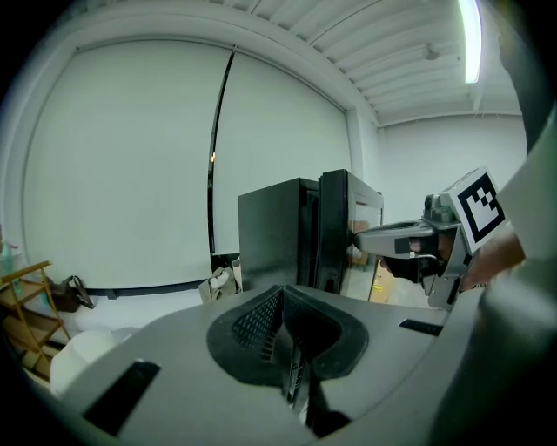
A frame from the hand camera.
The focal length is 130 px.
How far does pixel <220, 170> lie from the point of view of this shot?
roughly 85.0 cm
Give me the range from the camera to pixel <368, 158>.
roughly 163.8 cm
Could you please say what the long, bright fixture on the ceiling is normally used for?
Lighting the room.
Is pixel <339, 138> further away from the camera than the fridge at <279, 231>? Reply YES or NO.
YES
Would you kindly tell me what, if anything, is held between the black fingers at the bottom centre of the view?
Nothing appears to be held between the black fingers.
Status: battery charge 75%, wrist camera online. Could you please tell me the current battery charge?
The battery charge is 75%.
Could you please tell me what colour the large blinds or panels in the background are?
White or off-white.
